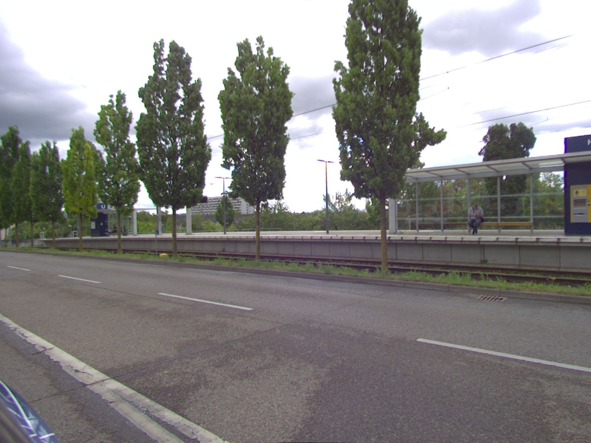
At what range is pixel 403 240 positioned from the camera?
1509 centimetres

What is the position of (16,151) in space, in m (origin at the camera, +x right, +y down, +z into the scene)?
(-26.19, -6.39, 35.65)

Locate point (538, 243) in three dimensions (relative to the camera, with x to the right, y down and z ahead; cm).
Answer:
(811, 70, 1198)

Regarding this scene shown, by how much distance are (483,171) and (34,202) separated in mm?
33733

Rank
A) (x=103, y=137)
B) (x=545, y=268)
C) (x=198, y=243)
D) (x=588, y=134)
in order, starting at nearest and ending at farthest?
1. (x=545, y=268)
2. (x=588, y=134)
3. (x=103, y=137)
4. (x=198, y=243)

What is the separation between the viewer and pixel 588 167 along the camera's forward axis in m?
12.9

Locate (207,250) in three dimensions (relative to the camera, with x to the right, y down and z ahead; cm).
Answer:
(-589, 188, 2508)

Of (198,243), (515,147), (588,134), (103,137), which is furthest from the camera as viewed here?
(515,147)

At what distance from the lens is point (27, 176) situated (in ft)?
103

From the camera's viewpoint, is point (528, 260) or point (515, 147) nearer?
point (528, 260)

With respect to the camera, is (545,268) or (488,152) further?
(488,152)

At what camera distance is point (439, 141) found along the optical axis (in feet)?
32.9

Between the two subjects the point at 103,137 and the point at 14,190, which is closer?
the point at 103,137

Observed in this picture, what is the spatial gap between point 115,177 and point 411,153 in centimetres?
1642

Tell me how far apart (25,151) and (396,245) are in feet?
105

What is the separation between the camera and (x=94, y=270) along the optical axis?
13338 millimetres

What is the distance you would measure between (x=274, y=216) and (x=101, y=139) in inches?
907

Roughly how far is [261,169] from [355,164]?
4057 millimetres

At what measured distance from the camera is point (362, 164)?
32.0 ft

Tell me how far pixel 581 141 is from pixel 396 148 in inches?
336

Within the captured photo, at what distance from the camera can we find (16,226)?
35.9 meters

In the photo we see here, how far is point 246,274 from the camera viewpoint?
1139cm

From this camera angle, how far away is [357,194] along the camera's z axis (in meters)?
10.2
